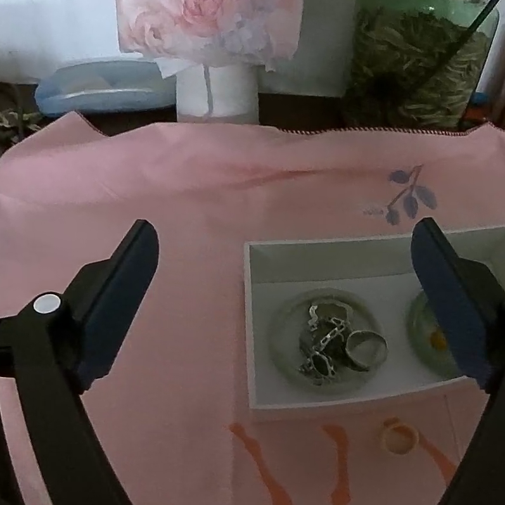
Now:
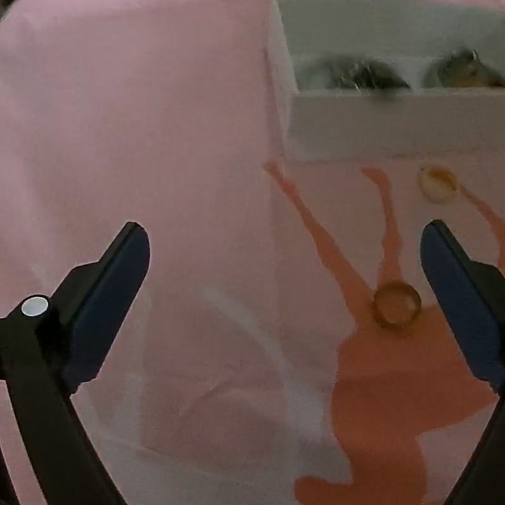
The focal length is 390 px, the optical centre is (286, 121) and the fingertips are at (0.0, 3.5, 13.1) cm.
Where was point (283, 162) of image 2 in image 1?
[248, 419]
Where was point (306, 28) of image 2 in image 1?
[278, 269]
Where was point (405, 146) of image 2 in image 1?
[370, 406]
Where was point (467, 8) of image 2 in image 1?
[465, 228]
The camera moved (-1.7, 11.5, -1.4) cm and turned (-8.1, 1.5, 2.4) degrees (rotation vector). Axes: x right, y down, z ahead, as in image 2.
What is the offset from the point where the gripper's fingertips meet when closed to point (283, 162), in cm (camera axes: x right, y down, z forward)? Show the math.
Same point in image 1: (248, 419)
Lens distortion: too large to triangulate
Estimated depth ≈ 19.7 cm
Right of the camera = (x − centre x) × depth / focal length = (283 − 286) × 19.7 / 390 = -0.2 cm
Down from the camera = (y − centre y) × depth / focal length = (162 − 121) × 19.7 / 390 = 2.1 cm
Offset = (right, down, depth) − fingertips = (-0.2, 2.1, 19.7) − (0.0, 3.5, 13.1) = (-0.2, -1.4, 6.6) cm
Between the fingers? no
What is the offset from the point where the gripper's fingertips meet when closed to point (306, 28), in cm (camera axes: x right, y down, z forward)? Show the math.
Same point in image 1: (278, 269)
Lens distortion: small
Without the rotation = (278, 269) rotated by (8.1, -1.5, -2.4) degrees = (273, 209)
Disparity in y = 209 − 28 = 181 px
Pixels from centre = 209 − 121 = 88 px
Depth = (focal length × move down − pixels from centre × move ahead) / disparity = (390 × 11.5 − 88 × (-1.4)) / 181 = (4485 − (-123.2)) / 181 = 4608.2 / 181 = 25.5 cm
Right of the camera = (x − centre x) × depth / focal length = (306 − 286) × 25.5 / 390 = 1.3 cm
Down from the camera = (y − centre y) × depth / focal length = (28 − 121) × 25.5 / 390 = -6.1 cm
Offset = (right, down, depth) − fingertips = (1.3, -6.1, 25.5) − (0.0, 3.5, 13.1) = (1.3, -9.6, 12.4) cm
Between the fingers? no
